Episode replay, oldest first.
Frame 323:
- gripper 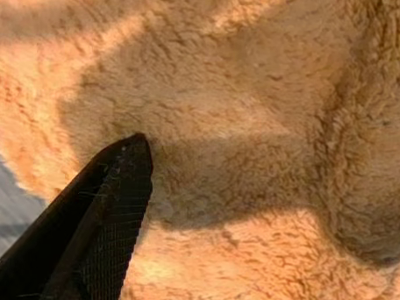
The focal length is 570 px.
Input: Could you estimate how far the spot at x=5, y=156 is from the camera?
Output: 153 mm
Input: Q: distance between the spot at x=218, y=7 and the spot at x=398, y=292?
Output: 95 mm
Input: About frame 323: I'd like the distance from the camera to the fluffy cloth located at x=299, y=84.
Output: 118 mm
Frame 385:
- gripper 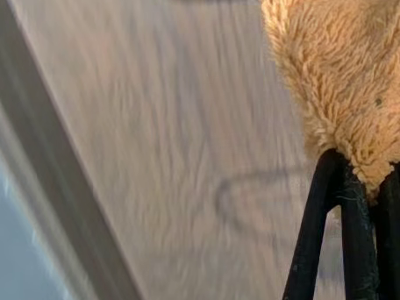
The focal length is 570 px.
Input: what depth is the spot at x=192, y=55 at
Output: 446 mm
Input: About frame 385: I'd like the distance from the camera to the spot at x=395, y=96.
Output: 127 mm
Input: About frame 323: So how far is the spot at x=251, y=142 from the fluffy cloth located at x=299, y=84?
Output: 18 mm
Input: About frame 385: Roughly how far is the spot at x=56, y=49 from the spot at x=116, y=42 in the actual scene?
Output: 47 mm
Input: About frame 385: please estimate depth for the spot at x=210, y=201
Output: 519 mm
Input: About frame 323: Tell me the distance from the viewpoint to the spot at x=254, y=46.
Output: 116 mm
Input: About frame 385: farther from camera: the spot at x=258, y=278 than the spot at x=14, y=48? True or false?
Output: true
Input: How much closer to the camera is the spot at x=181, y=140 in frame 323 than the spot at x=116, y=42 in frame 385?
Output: 323 mm
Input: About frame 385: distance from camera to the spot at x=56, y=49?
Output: 469 mm
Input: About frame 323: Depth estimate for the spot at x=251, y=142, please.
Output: 129 mm
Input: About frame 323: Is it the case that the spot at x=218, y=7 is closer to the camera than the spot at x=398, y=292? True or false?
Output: true
